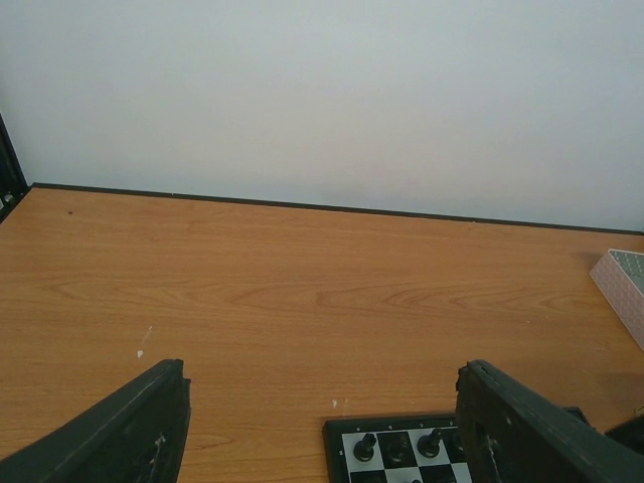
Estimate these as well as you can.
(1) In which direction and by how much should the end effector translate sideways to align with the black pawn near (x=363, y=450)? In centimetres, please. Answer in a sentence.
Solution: In the left-right direction, the black pawn near (x=363, y=450) is displaced from the claw by 3.6 centimetres to the right.
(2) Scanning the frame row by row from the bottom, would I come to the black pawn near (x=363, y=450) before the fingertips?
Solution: Yes.
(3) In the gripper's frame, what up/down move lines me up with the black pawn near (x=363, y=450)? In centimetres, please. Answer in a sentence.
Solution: In the end effector's frame, the vertical correction needed to align with the black pawn near (x=363, y=450) is 23.9 centimetres down.
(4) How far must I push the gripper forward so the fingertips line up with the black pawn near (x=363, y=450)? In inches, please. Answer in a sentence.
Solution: The forward offset of the black pawn near (x=363, y=450) from the gripper's fingertips along the gripper's axis is 6.5 inches.
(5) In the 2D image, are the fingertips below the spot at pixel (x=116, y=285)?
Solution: Yes.
